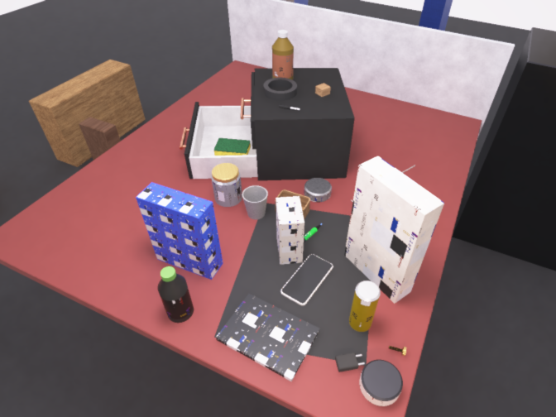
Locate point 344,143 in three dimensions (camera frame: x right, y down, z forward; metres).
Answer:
(0.204, -0.199, 1.222)

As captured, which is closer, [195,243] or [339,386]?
[339,386]

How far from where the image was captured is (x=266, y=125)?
1169mm

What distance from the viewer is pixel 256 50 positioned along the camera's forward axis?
1871 millimetres

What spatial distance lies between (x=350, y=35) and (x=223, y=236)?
101.6 cm

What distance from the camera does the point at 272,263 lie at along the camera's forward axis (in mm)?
1069

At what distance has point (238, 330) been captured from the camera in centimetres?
91.7

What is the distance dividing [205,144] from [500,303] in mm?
1491

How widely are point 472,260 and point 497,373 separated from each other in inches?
23.11

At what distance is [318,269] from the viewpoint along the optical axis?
1.042m

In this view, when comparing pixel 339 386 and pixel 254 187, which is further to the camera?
pixel 254 187

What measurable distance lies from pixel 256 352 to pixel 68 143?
207.3 centimetres

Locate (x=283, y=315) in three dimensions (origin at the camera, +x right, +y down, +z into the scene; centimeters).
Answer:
(1.3, 25.1, 94.2)

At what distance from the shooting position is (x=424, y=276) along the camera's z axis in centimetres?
102.9

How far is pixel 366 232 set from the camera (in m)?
0.952

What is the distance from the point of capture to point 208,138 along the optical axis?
1.471 meters

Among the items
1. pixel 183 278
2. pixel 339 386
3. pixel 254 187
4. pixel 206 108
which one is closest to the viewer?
pixel 339 386
